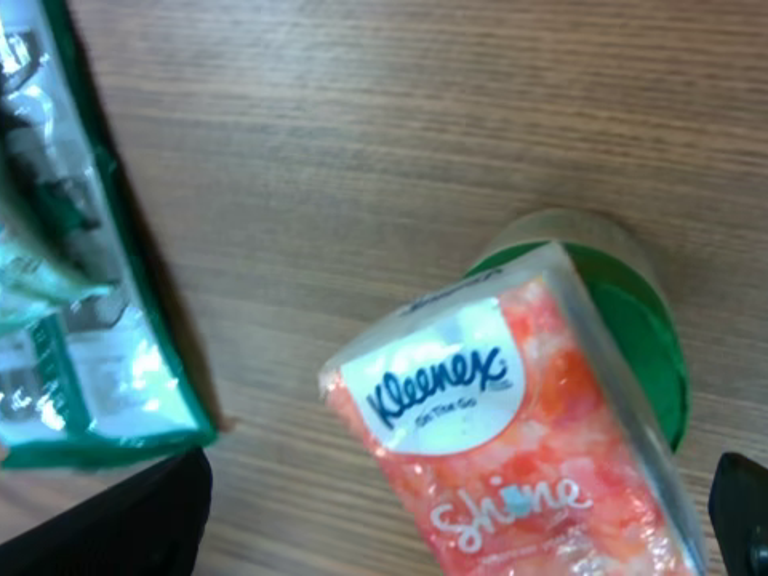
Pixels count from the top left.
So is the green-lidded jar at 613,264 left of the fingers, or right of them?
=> right
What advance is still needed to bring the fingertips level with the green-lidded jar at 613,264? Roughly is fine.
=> 4 cm
